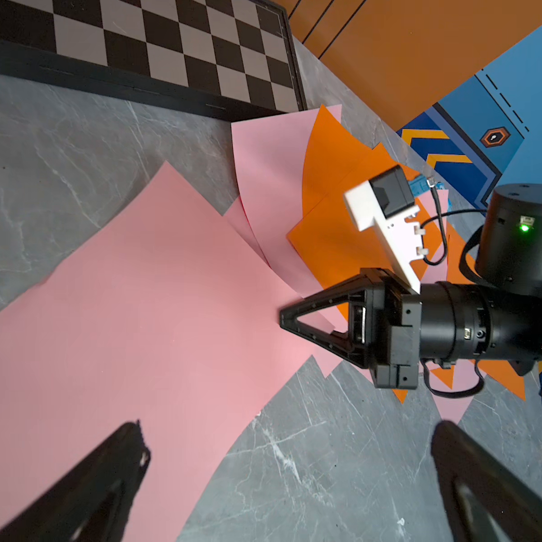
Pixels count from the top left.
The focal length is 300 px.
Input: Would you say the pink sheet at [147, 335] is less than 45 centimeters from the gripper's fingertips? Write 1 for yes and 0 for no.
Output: 1
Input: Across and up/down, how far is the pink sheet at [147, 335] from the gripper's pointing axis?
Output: left 4.9 inches; down 3.3 inches
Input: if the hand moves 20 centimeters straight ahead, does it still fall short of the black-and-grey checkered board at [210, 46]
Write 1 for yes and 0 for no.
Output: 1
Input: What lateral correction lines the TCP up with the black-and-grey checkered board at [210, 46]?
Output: left 3.4 inches
